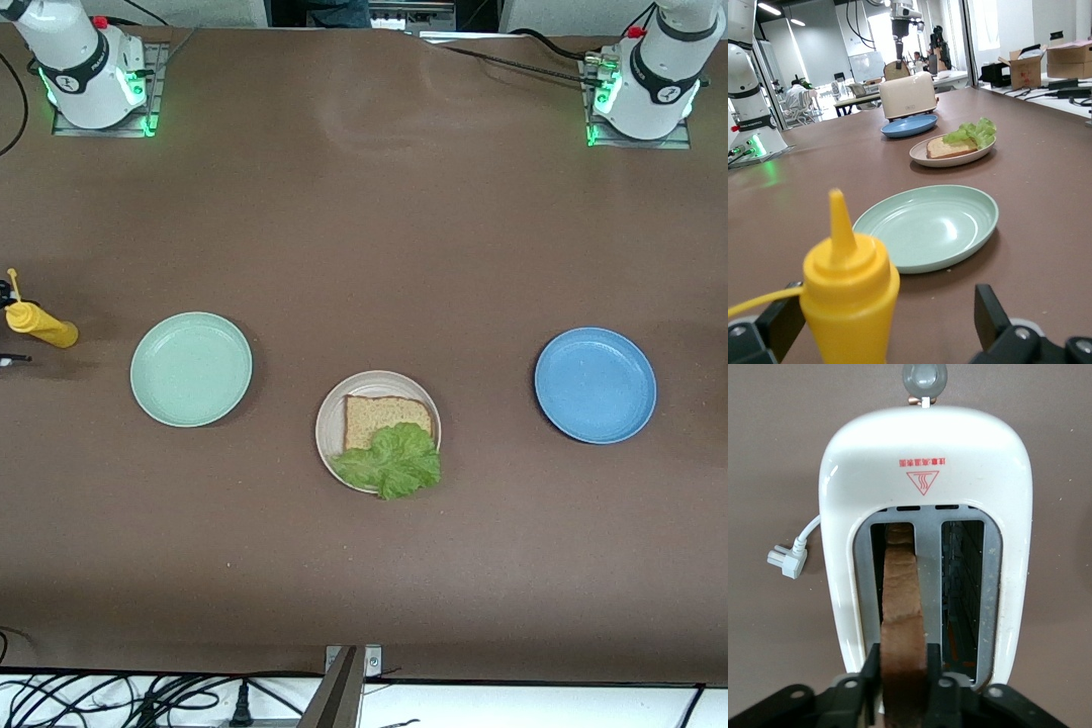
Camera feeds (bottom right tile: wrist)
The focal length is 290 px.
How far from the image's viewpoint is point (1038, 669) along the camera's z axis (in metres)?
0.416

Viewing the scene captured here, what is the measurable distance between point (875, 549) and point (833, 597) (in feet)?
0.136

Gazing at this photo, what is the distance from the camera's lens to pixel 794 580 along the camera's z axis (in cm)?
36.5

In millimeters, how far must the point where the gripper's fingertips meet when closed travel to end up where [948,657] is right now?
73

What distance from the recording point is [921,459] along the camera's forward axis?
0.503ft

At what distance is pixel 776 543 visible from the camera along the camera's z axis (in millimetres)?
347

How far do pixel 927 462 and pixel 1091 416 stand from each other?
9.49 inches

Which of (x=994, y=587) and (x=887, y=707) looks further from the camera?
(x=994, y=587)

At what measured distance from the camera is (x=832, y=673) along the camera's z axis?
1.379ft

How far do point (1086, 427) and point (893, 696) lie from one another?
0.319 metres

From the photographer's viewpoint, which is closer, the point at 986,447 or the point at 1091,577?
the point at 986,447

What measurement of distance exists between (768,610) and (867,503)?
0.290 metres

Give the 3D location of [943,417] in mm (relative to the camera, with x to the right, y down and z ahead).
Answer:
(18, -68, 154)

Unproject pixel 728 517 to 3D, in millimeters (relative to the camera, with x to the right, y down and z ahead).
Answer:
(-202, -32, 337)

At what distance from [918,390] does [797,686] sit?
0.510 ft

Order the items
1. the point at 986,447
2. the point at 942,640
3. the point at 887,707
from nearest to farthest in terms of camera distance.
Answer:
the point at 887,707 < the point at 986,447 < the point at 942,640

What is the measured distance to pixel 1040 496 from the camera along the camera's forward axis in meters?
0.323

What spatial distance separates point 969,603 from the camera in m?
0.205

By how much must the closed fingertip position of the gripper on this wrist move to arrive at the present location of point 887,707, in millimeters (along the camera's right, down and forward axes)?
(-7, 2, -45)

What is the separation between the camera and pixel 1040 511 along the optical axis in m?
0.329

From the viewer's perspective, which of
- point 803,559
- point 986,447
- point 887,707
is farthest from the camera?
point 803,559

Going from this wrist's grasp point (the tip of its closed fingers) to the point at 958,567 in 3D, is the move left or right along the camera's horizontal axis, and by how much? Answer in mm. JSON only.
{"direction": "right", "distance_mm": 36}

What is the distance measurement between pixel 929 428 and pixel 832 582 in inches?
4.19

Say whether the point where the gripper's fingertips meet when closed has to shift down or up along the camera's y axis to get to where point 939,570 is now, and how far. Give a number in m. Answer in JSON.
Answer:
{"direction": "up", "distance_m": 0.049}

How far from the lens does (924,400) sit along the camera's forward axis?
0.531 ft

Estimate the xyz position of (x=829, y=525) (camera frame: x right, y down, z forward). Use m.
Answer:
(-0.045, -0.011, 0.170)

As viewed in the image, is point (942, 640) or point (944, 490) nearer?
point (944, 490)
